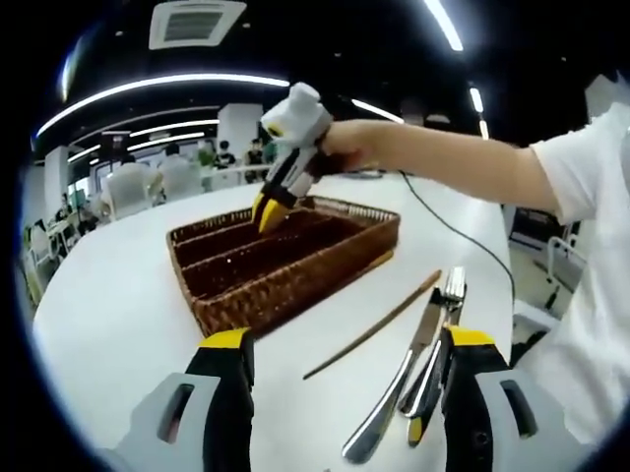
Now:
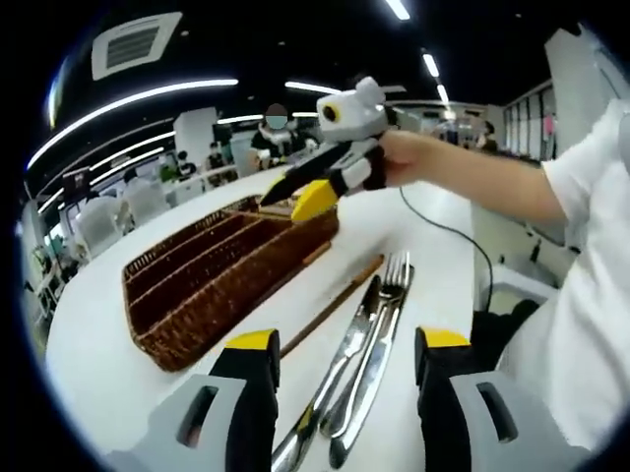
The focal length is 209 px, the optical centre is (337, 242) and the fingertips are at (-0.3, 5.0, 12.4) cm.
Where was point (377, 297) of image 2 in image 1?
[438, 306]
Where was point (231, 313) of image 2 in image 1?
[304, 297]
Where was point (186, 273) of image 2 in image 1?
[253, 251]
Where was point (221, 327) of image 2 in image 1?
[288, 310]
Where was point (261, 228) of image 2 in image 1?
[330, 226]
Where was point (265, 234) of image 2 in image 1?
[335, 232]
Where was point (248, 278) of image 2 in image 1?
[327, 268]
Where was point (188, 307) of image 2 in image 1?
[269, 282]
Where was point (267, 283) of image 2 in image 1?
[339, 277]
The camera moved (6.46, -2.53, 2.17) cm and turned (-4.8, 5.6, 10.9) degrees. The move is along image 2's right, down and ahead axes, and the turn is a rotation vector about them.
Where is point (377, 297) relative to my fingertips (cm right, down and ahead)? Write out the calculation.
Match in image 1: (438, 306)
Lens distortion: too large to triangulate
Depth ~ 20.6 cm
Right of the camera ~ 4.0 cm
Down from the camera ~ 5.7 cm
From the fingertips = (right, down, depth) - fingertips = (4.0, 5.7, 20.6) - (-0.3, 5.0, 12.4) = (4.3, 0.7, 8.2) cm
Would the fingertips close on that exact spot? no
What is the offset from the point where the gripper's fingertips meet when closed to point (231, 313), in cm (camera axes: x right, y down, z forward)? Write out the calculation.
Match in image 1: (304, 297)
Lens distortion: too large to triangulate
Depth ~ 18.8 cm
Right of the camera ~ -11.0 cm
Down from the camera ~ 7.4 cm
From the fingertips = (right, down, depth) - fingertips = (-11.0, 7.4, 18.8) - (-0.3, 5.0, 12.4) = (-10.7, 2.4, 6.4) cm
Would the fingertips close on that exact spot? no
